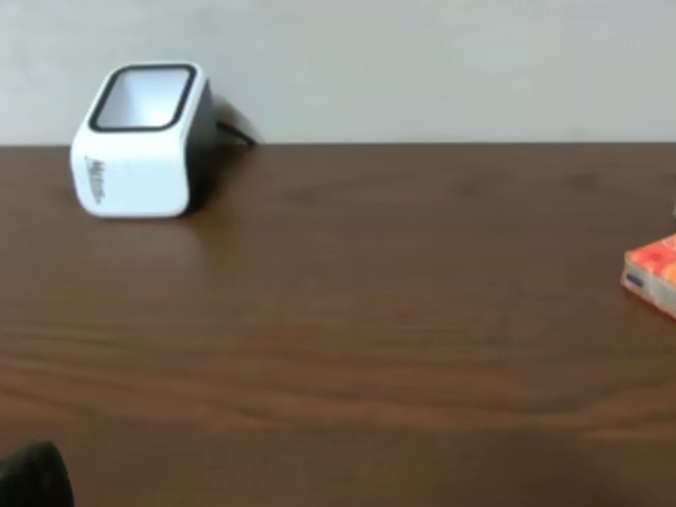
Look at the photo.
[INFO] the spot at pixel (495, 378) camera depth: 0.345 m
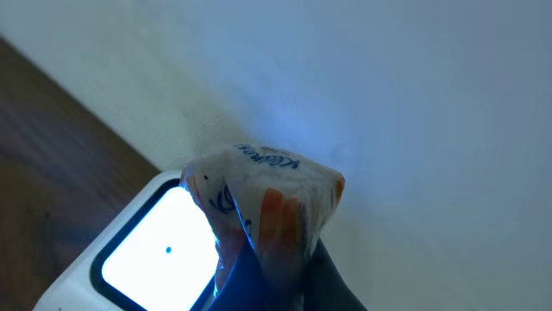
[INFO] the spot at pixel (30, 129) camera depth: 0.240 m
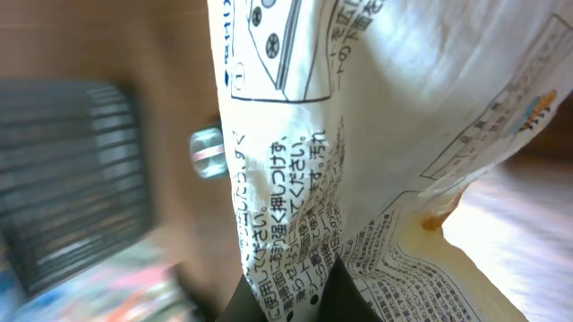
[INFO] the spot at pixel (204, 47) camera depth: 0.345 m
